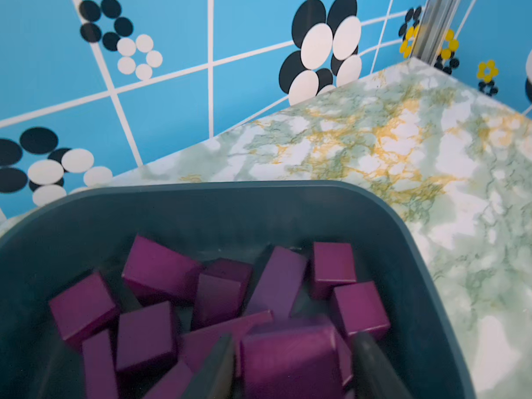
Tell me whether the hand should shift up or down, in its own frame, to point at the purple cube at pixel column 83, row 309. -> Down
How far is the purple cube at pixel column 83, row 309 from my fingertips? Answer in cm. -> About 14.9 centimetres
